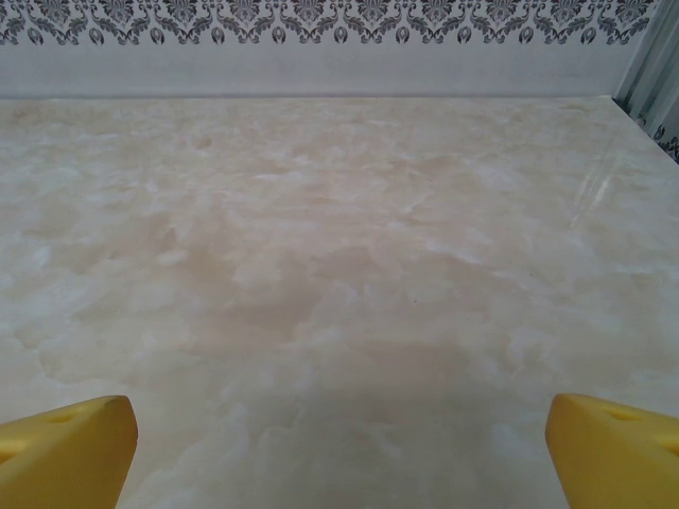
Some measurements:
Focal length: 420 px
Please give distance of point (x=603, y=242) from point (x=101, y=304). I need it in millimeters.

296 millimeters

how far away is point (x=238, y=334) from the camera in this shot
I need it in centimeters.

I'd say 21.0 centimeters.

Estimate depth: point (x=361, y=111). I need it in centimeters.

Roughly 37.8 centimeters from the viewpoint.

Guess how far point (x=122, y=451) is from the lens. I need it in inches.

3.5 inches.

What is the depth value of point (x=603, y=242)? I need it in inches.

Its depth is about 10.1 inches.

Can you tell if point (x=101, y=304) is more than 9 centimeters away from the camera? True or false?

true

